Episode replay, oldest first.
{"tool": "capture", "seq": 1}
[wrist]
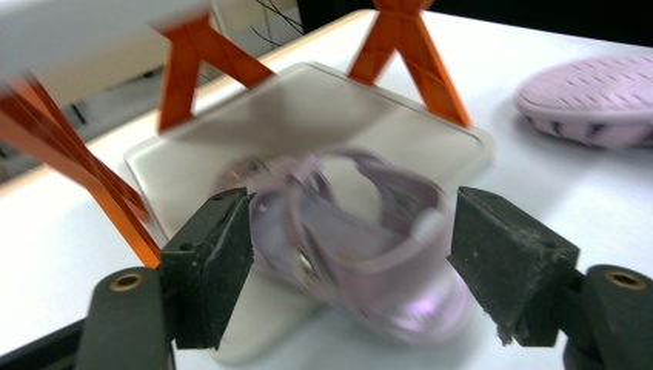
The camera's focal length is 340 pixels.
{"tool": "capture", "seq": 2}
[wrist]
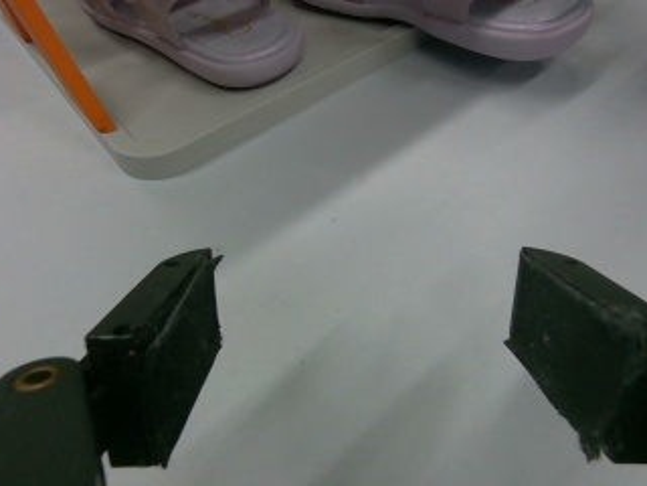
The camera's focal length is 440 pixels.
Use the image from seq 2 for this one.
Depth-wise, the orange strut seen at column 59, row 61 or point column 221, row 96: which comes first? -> The orange strut seen at column 59, row 61
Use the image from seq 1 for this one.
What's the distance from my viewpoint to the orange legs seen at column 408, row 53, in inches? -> 10.6 inches
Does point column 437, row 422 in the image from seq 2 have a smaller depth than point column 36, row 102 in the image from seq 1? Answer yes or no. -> Yes
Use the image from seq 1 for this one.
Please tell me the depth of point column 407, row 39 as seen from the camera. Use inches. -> 10.3 inches
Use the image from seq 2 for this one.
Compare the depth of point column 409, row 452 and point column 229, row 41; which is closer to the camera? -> Point column 409, row 452
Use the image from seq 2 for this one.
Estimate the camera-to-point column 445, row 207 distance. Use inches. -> 6.4 inches
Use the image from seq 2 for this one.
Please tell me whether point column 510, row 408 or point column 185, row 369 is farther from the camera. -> Point column 510, row 408
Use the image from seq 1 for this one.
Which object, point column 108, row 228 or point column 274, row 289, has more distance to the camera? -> Point column 108, row 228
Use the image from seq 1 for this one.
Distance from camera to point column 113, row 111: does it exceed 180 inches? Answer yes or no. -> No
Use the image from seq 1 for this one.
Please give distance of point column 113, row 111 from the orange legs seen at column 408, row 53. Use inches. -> 96.9 inches
